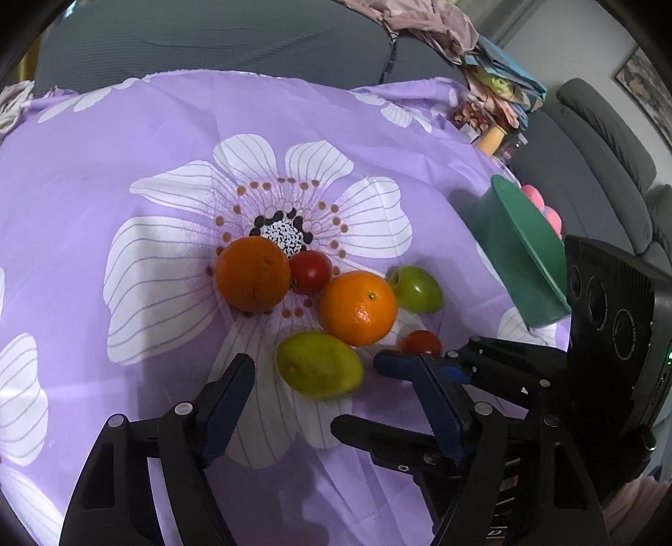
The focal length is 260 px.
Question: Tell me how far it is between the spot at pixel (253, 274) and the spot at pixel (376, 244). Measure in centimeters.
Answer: Around 10.8 cm.

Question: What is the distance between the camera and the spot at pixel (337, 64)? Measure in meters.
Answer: The depth is 0.379 m.

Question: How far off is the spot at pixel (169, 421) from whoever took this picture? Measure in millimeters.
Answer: Approximately 62 mm.

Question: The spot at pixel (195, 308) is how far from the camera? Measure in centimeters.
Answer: It's roughly 12.0 cm from the lens.

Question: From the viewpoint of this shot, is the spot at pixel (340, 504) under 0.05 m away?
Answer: no

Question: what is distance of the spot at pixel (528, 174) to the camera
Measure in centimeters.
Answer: It's 59.5 cm away.

